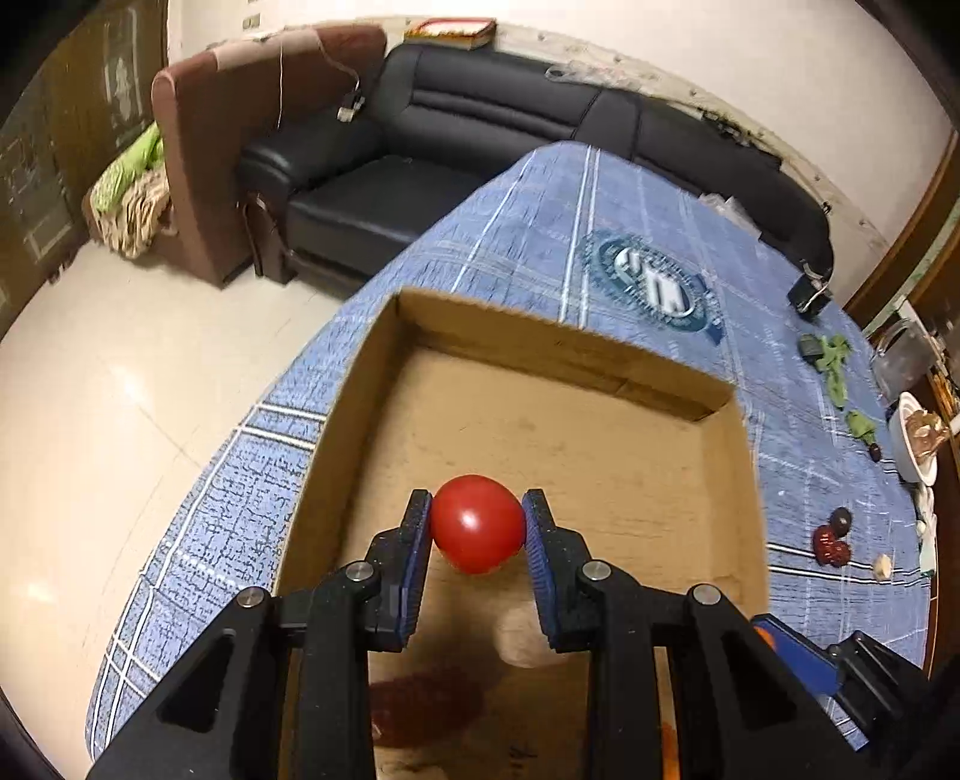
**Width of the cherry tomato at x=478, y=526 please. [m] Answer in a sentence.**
The cherry tomato at x=478, y=526 is roughly 0.028 m across.

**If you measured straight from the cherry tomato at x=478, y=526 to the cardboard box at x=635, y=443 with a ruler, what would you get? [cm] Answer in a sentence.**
The direct distance between the cherry tomato at x=478, y=526 and the cardboard box at x=635, y=443 works out to 12.7 cm.

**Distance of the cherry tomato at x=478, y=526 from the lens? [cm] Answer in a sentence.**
From where the picture was taken, the cherry tomato at x=478, y=526 is about 10.3 cm away.

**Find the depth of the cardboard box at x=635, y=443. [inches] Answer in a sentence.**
The cardboard box at x=635, y=443 is at a depth of 7.6 in.

